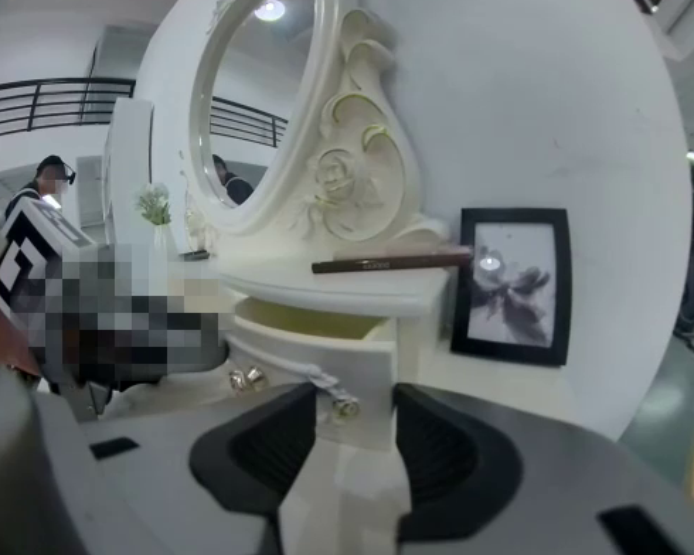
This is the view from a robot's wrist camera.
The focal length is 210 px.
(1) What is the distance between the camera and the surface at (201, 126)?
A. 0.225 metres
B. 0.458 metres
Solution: B.
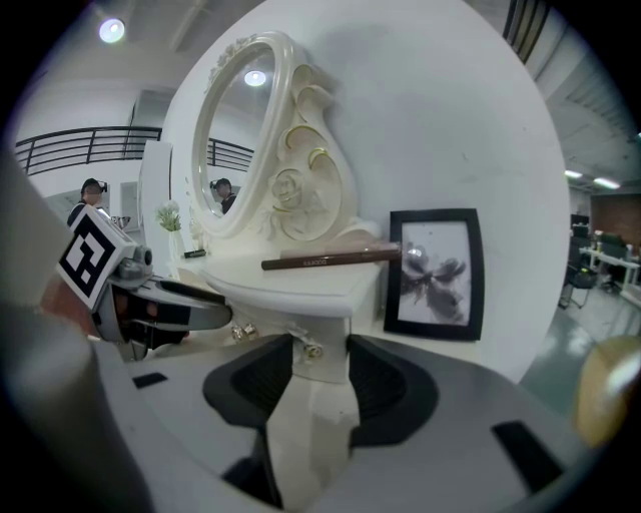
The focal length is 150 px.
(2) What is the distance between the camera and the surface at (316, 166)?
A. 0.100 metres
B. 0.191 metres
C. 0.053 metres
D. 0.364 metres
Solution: B.
